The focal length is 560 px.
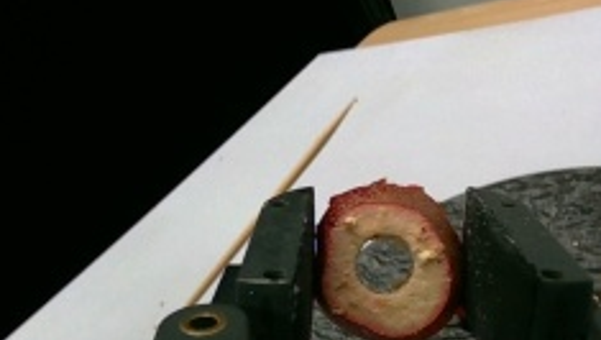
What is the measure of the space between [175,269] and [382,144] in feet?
0.577

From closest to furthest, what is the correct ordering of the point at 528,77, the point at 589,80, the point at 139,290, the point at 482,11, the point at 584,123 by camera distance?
the point at 584,123 → the point at 589,80 → the point at 528,77 → the point at 139,290 → the point at 482,11

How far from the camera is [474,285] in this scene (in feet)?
0.310

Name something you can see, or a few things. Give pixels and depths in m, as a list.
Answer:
- cored red slice (390, 259): 0.251 m

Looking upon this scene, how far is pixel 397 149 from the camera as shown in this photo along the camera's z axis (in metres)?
0.371

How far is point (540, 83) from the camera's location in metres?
0.339

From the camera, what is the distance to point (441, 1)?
168.3 cm

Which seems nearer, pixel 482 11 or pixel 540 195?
pixel 540 195

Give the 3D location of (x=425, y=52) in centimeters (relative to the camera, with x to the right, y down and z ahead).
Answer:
(11.1, -10.3, 48.7)

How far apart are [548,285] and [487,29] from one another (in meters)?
0.425

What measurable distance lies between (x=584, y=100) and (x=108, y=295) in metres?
0.363

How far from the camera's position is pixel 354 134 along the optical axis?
0.431 meters

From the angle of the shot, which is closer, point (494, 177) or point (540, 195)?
point (540, 195)

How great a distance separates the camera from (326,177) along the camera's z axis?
39.7 centimetres

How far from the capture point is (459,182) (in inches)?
11.92

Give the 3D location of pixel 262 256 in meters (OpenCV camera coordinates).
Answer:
(-0.006, 0.013, 0.083)

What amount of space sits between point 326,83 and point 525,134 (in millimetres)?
289

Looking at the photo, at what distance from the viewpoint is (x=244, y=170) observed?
498mm
